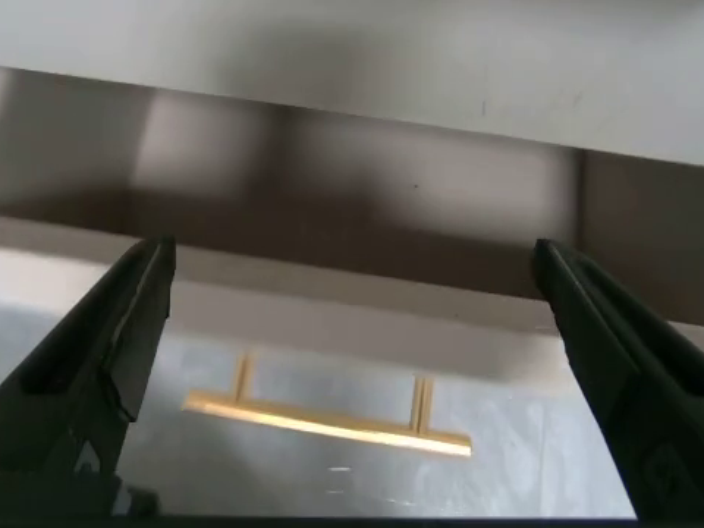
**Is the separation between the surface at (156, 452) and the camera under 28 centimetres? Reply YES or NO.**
NO

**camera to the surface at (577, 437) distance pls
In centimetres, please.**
66.7 centimetres

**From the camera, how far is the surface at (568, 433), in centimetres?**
66.7 centimetres

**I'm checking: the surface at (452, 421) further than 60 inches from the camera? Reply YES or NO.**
NO

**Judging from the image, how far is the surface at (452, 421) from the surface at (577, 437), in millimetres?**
168 millimetres

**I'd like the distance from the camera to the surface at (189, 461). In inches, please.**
25.3 inches

